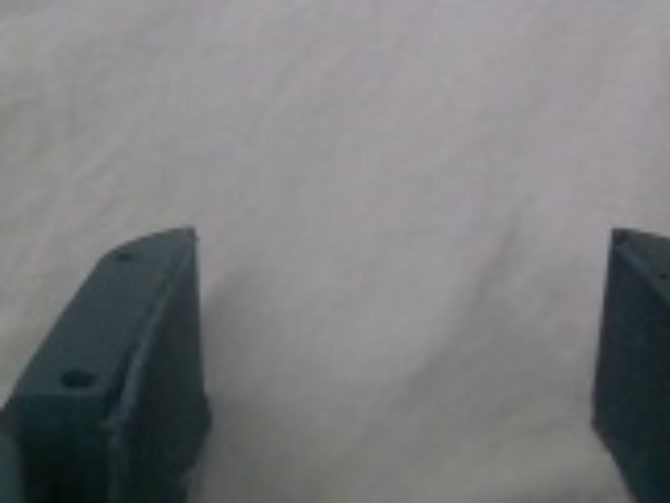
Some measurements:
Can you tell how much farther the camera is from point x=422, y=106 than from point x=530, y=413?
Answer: 2.7 centimeters
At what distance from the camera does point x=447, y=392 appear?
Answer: 12.7 centimeters
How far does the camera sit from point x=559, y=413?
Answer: 11.3 centimeters
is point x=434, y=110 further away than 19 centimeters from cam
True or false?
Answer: false
